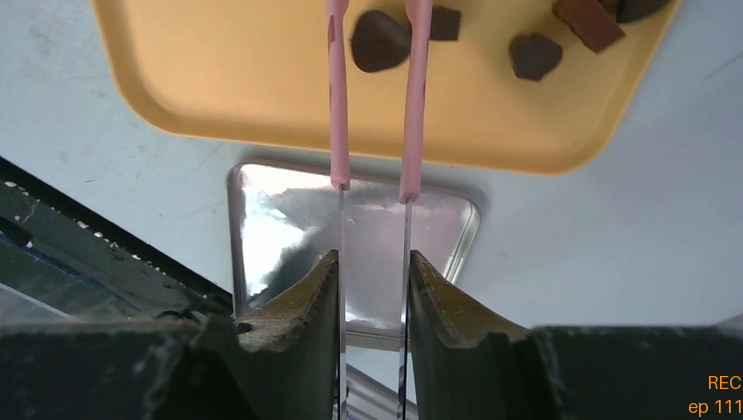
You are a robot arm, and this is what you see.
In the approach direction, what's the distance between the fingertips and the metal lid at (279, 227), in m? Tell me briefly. 0.10m along the approach axis.
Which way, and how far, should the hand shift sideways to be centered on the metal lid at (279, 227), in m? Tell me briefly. 0.07m to the left or so.
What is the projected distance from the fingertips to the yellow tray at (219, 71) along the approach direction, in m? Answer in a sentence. I'd say 0.13m.
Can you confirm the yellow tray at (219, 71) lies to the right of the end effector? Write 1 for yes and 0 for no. 0
